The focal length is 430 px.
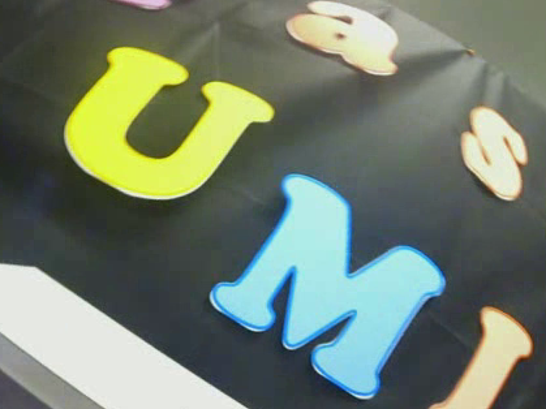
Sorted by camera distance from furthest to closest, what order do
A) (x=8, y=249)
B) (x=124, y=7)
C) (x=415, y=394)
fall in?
(x=124, y=7), (x=415, y=394), (x=8, y=249)

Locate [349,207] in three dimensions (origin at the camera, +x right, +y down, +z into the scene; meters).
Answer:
(0.140, 0.001, 0.751)

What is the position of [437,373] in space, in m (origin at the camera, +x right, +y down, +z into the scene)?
(0.338, 0.316, 0.695)

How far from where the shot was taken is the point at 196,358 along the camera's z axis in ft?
2.036

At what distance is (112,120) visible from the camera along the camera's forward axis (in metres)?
0.680

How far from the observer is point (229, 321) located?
649mm

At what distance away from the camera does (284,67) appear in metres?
0.800

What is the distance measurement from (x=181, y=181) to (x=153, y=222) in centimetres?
9.0

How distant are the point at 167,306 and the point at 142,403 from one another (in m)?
0.357

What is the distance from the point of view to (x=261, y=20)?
0.826 meters

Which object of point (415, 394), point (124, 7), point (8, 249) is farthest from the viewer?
point (124, 7)

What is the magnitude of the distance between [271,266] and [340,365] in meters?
0.226

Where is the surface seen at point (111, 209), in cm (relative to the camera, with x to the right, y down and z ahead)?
(-26.1, 0.4, 64.6)

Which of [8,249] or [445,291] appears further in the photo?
[445,291]

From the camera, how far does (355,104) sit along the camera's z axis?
816 mm

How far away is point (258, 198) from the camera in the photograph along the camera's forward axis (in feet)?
2.339

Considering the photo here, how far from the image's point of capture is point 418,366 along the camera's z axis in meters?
0.693

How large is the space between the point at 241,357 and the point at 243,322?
0.216ft

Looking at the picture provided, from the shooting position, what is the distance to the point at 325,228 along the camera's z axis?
73.1 cm

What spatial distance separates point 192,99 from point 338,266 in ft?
1.350

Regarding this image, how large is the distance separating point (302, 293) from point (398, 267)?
0.194 metres

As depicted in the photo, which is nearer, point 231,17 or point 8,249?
point 8,249

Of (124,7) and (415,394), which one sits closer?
(415,394)
